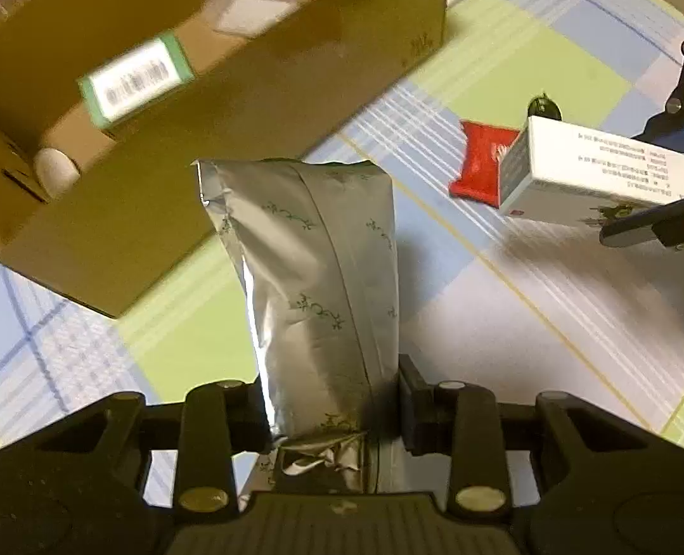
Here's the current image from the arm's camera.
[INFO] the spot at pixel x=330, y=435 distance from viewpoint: 10.9 centimetres
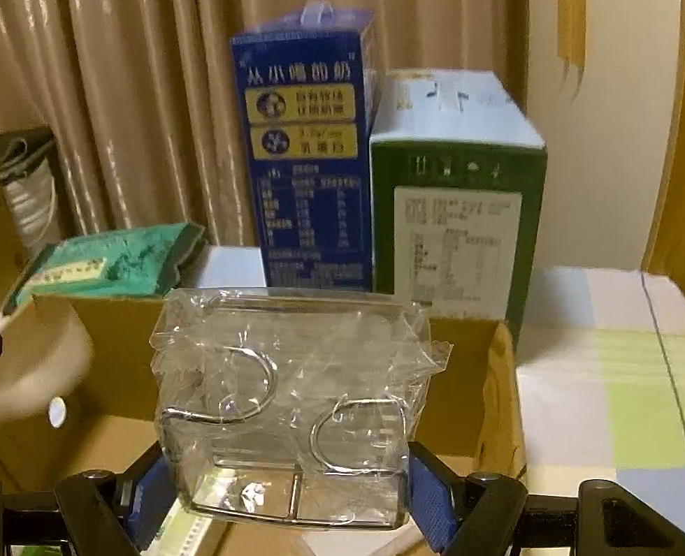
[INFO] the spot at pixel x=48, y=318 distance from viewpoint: 34.3 centimetres
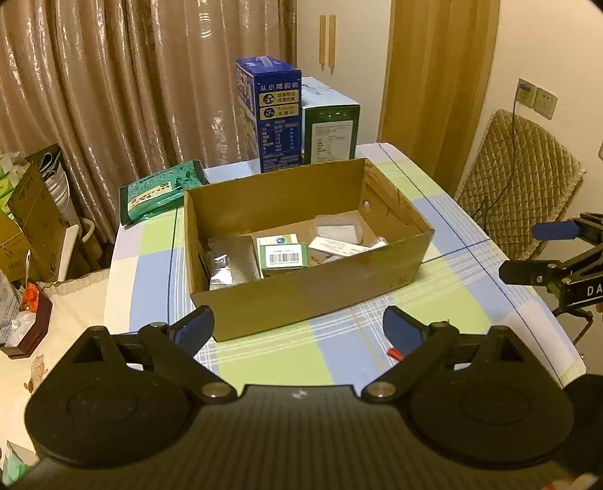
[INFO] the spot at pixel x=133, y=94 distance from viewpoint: 105.9 centimetres
